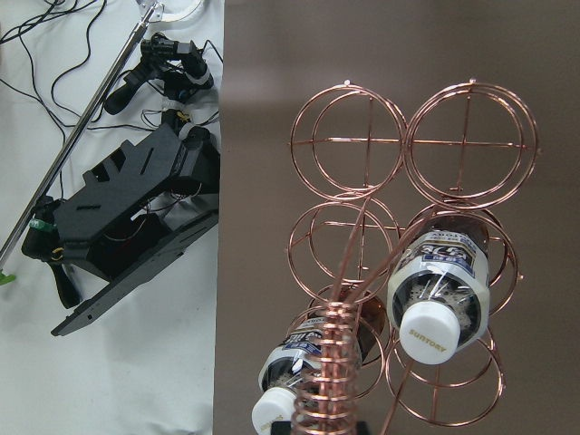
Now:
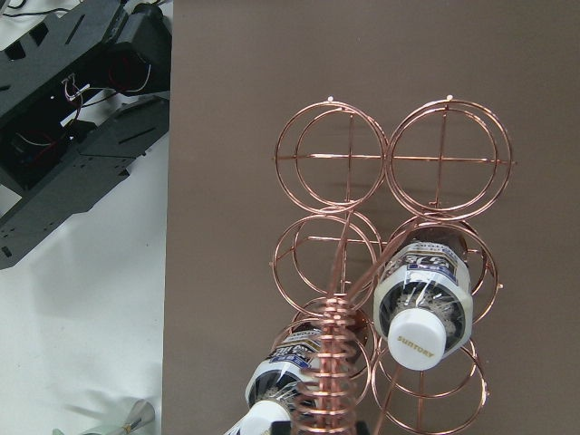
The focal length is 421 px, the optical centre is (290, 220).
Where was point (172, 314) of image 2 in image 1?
[220, 373]
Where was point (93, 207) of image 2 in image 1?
[154, 277]
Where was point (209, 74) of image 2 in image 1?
[248, 194]
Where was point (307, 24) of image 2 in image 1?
[322, 161]
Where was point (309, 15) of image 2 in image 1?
[323, 155]
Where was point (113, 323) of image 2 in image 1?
[169, 370]
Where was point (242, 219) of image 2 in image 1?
[273, 303]
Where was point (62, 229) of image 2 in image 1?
[129, 295]
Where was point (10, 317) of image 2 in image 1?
[86, 362]
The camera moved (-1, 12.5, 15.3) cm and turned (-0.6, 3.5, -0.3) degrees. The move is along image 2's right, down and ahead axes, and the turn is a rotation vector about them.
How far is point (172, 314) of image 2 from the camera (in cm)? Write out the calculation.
Match in image 1: (220, 373)
Lens distortion: small
Corrected for the turn = (220, 373) rotated by (0.6, -3.5, 0.3) degrees = (193, 369)
Parallax in y = 369 - 314 = 55 px
Pixels from centre = 369 - 220 = 149 px
Depth = (focal length * move down - pixels from centre * move ahead) / parallax = (421 * 12.5 - 149 * 15.3) / 55 = (5262.5 - 2279.7) / 55 = 2982.8 / 55 = 54.2 cm
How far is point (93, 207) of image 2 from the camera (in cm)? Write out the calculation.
Match in image 1: (154, 277)
Lens distortion: small
Corrected for the turn = (154, 277) rotated by (0.6, -3.5, 0.3) degrees = (125, 273)
Parallax in y = 273 - 207 = 66 px
Pixels from centre = 273 - 220 = 53 px
Depth = (focal length * move down - pixels from centre * move ahead) / parallax = (421 * 12.5 - 53 * 15.3) / 66 = (5262.5 - 810.9) / 66 = 4451.6 / 66 = 67.4 cm
